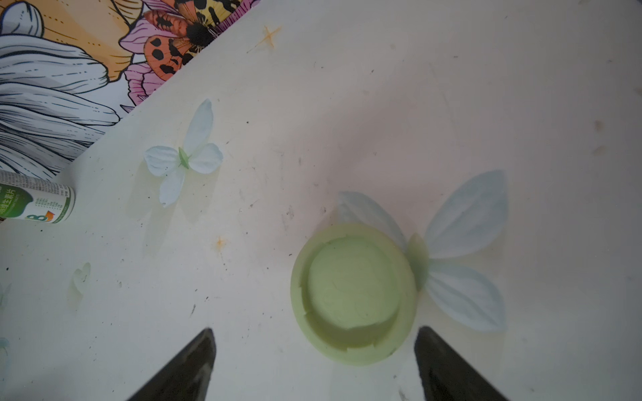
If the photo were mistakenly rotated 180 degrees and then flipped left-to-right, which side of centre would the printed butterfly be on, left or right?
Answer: left
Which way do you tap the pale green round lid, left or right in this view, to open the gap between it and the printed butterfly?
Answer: right
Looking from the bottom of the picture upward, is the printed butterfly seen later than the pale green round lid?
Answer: yes
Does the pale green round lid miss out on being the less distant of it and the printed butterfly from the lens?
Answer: no
